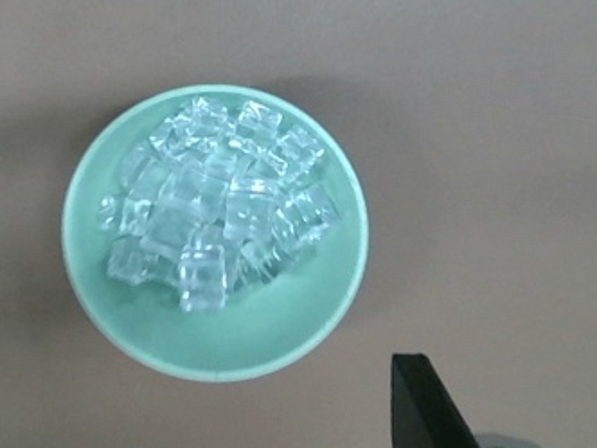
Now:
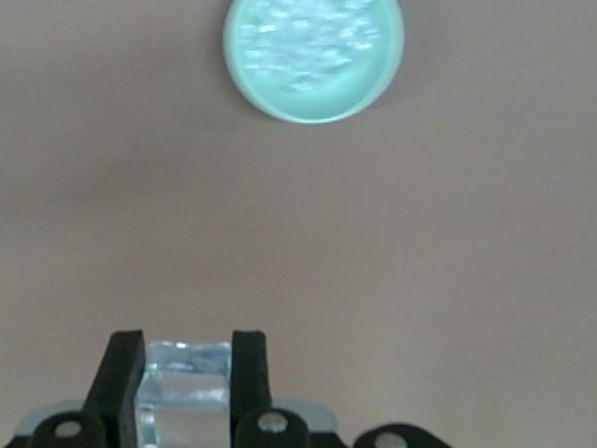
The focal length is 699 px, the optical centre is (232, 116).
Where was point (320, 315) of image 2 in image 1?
out of view
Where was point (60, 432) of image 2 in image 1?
on the gripper
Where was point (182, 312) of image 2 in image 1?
out of view
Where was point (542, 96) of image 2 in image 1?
out of view
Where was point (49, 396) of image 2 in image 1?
out of view
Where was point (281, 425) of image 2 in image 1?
on the gripper
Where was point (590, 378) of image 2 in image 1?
out of view
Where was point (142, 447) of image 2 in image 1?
moved
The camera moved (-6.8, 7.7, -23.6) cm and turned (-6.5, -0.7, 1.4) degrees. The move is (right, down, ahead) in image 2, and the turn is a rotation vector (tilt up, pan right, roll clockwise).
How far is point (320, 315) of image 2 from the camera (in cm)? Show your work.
Match in image 1: out of view, so can't triangulate
Depth by eye ≈ 66.4 cm
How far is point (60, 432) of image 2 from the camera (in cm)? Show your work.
Match in image 1: it moves with the camera, so can't triangulate
Depth by eye ≈ 11.4 cm
